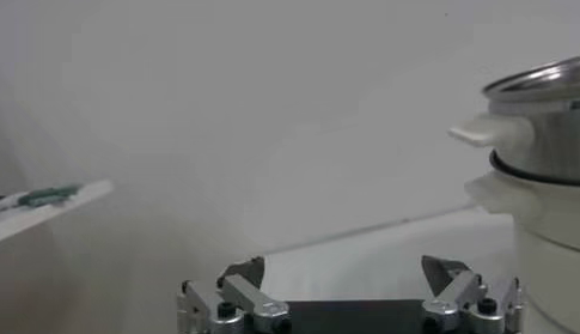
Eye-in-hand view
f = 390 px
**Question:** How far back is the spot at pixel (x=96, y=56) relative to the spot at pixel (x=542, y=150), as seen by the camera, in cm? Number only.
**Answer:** 39.2

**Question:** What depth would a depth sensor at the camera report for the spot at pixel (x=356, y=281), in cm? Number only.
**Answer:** 52.7

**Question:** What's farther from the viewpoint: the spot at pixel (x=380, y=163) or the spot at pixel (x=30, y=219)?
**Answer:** spot at pixel (x=380, y=163)

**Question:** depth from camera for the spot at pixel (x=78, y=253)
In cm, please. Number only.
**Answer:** 77.0

